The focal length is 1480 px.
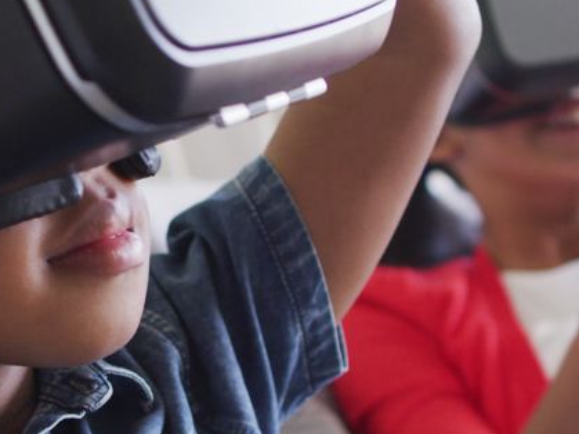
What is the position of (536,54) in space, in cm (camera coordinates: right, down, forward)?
(20, -13, 123)

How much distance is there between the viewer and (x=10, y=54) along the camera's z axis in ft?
1.52

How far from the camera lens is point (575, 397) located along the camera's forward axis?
3.57ft

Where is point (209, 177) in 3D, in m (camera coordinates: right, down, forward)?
(-0.11, -0.05, 1.98)

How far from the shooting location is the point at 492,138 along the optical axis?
1.40 m

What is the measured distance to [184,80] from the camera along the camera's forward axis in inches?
18.4

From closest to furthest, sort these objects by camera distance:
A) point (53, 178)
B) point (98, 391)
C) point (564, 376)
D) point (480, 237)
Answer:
point (53, 178) → point (98, 391) → point (564, 376) → point (480, 237)

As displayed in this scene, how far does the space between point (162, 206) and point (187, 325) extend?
0.61 metres

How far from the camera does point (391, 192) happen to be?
784mm

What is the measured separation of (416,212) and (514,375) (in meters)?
0.27

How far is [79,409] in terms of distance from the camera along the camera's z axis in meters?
0.71

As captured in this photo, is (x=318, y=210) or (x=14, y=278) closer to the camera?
(x=14, y=278)

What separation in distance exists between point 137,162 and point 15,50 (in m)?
0.19

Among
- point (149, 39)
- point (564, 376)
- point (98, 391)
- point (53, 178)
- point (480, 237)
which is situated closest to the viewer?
point (149, 39)

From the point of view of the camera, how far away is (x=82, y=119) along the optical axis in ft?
1.56

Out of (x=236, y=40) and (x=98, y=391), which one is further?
(x=98, y=391)

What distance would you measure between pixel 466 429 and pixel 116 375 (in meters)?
0.53

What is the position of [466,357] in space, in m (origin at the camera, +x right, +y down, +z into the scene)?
(0.15, 0.12, 1.29)

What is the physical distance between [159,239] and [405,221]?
14.0 inches

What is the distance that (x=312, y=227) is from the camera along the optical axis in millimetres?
789

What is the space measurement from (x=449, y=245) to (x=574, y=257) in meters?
0.14

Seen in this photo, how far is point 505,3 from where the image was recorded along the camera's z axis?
121cm

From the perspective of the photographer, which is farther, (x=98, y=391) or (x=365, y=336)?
(x=365, y=336)
